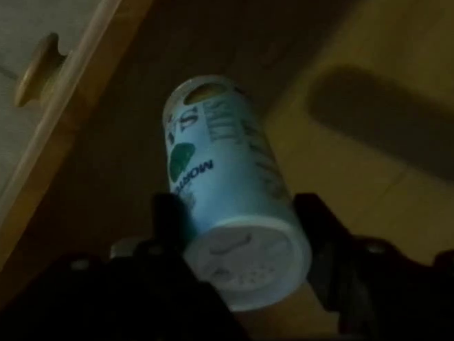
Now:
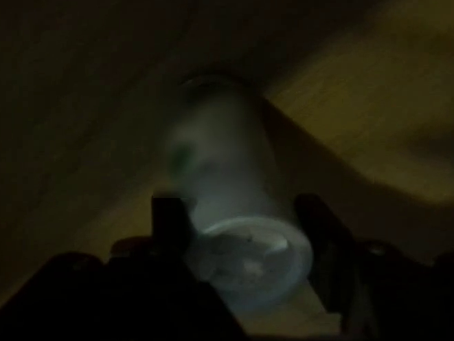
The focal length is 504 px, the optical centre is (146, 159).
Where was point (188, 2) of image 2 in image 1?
[236, 31]
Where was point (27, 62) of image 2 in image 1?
[141, 98]
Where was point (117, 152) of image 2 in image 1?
hidden
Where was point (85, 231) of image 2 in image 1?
hidden
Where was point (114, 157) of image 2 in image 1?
hidden
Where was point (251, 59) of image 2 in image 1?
[287, 55]
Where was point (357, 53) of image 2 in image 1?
[358, 32]
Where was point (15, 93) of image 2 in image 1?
[137, 119]
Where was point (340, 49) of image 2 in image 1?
[346, 33]
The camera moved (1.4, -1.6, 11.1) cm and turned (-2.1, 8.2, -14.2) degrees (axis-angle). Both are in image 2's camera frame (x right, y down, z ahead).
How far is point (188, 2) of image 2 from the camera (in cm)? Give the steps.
Match in image 1: (236, 31)
Lens distortion: small
Without the rotation = (236, 31) rotated by (2.1, -8.2, 14.2) degrees = (195, 31)
Shift in y = 31 − 2 = 29 px
Pixels from centre = 31 − 159 = -128 px
Depth = (focal length × move down − pixels from centre × move ahead) / shift = (504 × (-1.6) − (-128) × 11.1) / 29 = (-806.4 − (-1420.8)) / 29 = 614.4 / 29 = 21.2 cm
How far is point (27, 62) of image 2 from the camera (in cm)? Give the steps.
Match in image 1: (141, 98)
Lens distortion: small
Without the rotation = (141, 98) rotated by (2.1, -8.2, 14.2) degrees = (87, 70)
Shift in x = 87 − 27 = 60 px
Pixels from centre = 87 − 146 = -59 px
Depth = (focal length × move right − pixels from centre × move ahead) / shift = (504 × 1.4 − (-59) × 11.1) / 60 = (705.6 − (-654.9)) / 60 = 1360.5 / 60 = 22.7 cm
